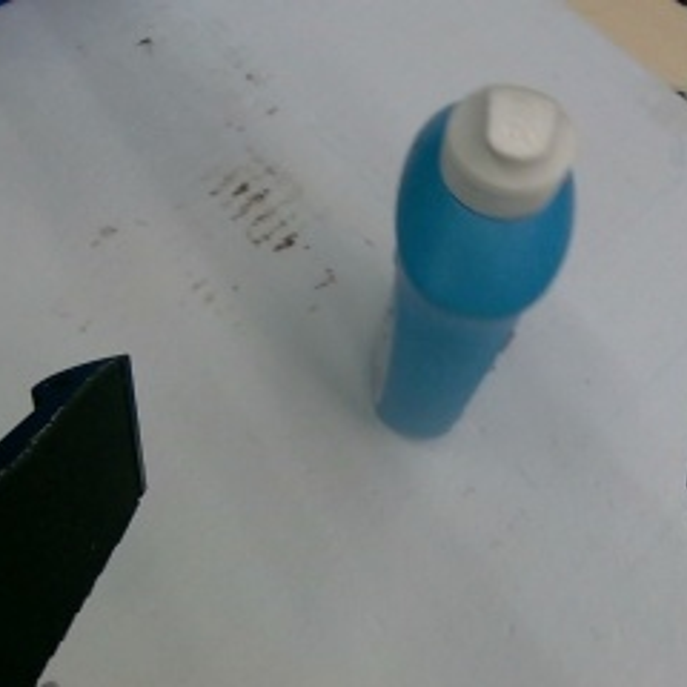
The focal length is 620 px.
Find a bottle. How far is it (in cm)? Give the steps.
Position in the image: (473, 287)
Endpoints: (397, 255), (557, 270)
Apparent span = √((557 - 397)² + (270 - 255)²) = 161 px
True span ≈ 4.5 cm
Distance from the camera = focal length · true span / apparent span = 620 · 4.5 / 161 = 17.3 cm
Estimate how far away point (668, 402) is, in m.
0.32
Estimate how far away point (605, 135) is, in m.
0.39
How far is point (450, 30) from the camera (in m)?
0.42
